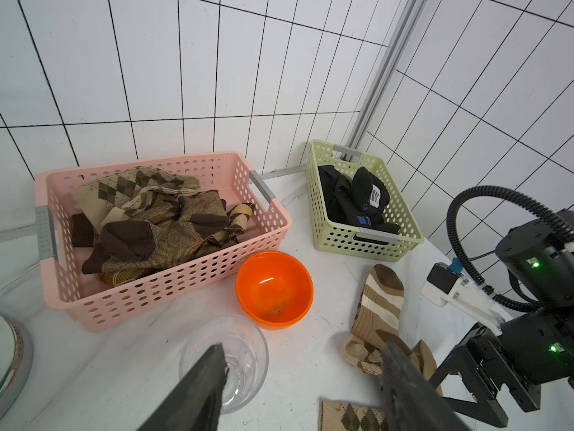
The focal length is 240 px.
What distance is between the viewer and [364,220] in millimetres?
469

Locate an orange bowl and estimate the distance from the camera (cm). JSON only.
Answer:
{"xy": [274, 291], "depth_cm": 37.8}

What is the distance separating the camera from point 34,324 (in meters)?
0.285

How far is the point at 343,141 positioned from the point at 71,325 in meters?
0.742

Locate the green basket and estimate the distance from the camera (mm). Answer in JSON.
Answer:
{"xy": [367, 246], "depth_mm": 474}

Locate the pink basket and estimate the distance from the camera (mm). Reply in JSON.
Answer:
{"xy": [168, 284], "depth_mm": 311}

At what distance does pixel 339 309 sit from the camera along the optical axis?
405mm

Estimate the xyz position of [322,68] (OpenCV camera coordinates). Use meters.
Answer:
(0.080, -0.306, 0.538)

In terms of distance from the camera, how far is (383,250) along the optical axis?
48.5cm

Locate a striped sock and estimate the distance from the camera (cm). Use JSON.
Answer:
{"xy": [382, 299], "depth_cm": 42.6}

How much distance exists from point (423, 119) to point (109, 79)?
0.655 metres

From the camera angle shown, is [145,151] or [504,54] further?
[504,54]

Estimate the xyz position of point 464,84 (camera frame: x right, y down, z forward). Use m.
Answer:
(0.397, -0.274, 0.528)

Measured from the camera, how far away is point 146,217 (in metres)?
0.350

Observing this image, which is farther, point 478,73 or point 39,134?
point 478,73

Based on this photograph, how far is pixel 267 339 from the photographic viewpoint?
0.340 metres

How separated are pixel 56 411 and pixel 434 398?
1.143 ft

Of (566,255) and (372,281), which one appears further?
(372,281)

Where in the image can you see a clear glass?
(236, 354)

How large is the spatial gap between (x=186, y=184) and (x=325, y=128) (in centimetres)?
42.5

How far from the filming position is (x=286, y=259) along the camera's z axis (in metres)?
0.378

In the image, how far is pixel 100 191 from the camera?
0.360m
